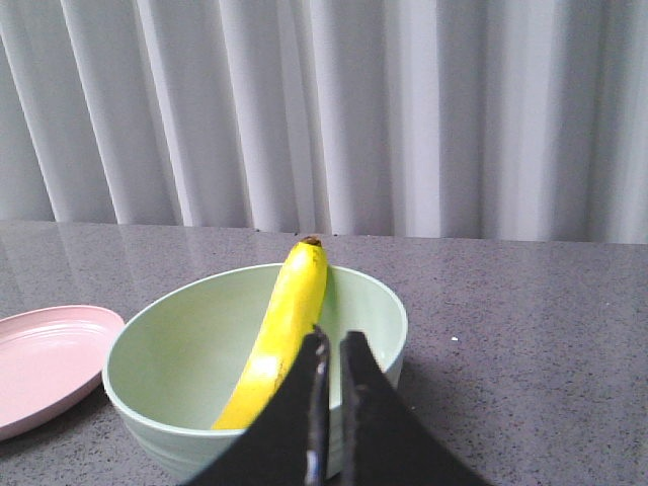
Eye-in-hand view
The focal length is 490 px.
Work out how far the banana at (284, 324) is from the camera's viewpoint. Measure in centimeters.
36.8 cm or so.
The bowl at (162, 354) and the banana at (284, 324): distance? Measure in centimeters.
~9.2 cm
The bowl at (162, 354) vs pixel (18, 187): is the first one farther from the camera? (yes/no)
No
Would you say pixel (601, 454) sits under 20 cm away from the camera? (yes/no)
No
